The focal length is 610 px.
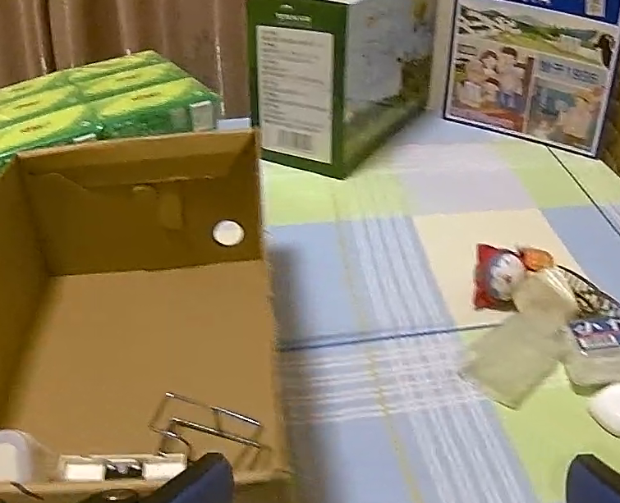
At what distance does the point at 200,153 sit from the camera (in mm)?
488

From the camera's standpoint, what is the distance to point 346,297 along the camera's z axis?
51.6cm

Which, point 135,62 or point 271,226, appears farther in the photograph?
point 135,62

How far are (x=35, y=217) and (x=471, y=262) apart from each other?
1.310 ft

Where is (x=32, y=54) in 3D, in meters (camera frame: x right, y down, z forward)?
(-0.755, -0.535, 1.472)

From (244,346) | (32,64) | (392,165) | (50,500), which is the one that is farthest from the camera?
(32,64)

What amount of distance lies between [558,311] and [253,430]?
250mm

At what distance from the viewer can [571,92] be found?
71.6 cm

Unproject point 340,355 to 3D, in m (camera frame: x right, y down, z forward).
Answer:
(0.022, 0.078, 0.459)

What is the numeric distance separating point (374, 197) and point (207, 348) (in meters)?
0.276

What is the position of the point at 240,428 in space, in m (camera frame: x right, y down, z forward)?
(-0.048, 0.116, 0.395)

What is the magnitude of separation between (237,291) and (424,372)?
0.175m

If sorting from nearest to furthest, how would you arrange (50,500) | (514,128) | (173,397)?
(50,500) < (173,397) < (514,128)

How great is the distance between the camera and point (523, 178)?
0.694 m

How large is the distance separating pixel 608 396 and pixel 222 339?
293 millimetres

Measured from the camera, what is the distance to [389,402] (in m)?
0.418

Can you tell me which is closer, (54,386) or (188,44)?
(54,386)

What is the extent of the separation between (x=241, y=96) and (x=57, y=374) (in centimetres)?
129.6

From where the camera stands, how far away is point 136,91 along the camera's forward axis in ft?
2.208

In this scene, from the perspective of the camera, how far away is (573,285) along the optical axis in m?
0.480

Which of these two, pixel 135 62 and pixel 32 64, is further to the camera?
pixel 32 64

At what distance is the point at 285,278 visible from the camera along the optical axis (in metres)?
0.538

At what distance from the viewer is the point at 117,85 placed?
0.693 meters
